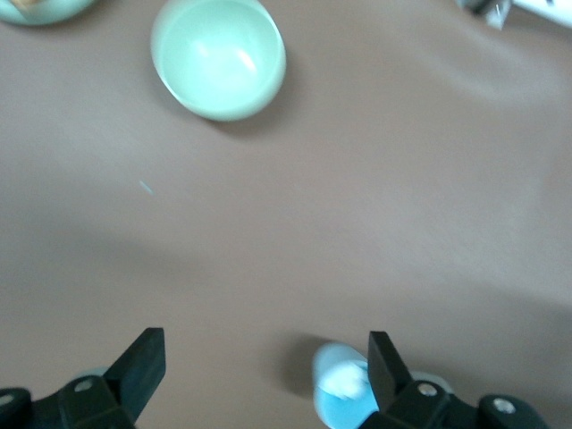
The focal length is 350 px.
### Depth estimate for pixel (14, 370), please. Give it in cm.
40.4 cm

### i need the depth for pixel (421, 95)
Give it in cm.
43.6 cm

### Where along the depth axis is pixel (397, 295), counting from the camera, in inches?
17.2 in

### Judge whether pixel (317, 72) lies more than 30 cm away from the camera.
Yep

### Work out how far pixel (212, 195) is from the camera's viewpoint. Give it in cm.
41.9 cm

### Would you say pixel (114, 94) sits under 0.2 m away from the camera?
Nope

